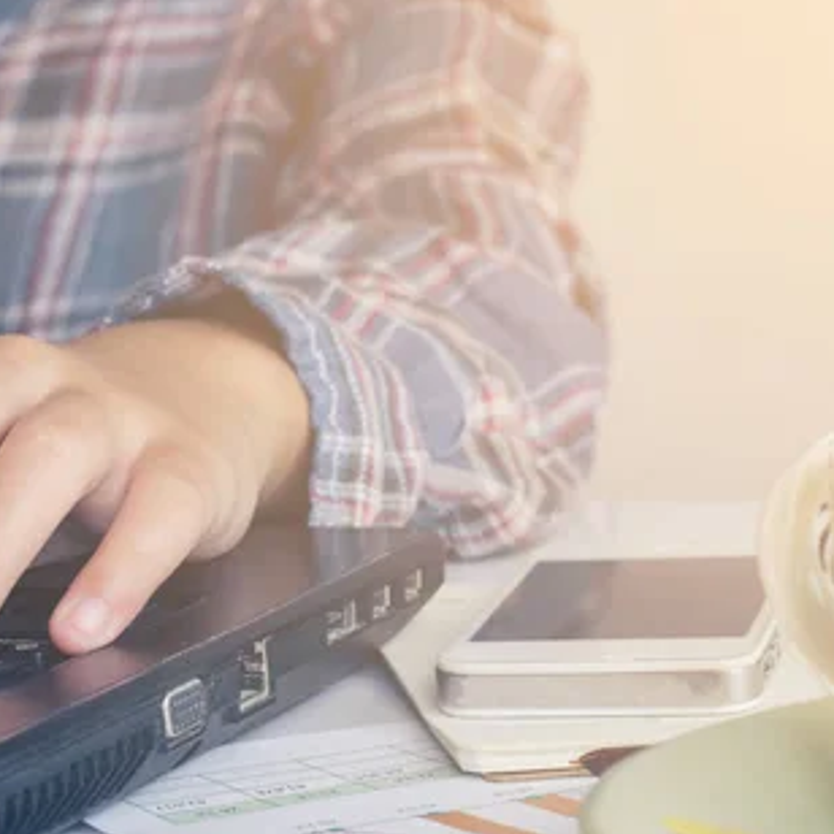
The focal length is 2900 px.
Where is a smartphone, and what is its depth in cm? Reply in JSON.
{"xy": [616, 640], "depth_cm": 81.8}
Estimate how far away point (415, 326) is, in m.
1.149
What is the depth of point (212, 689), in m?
0.763
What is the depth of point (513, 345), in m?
1.208
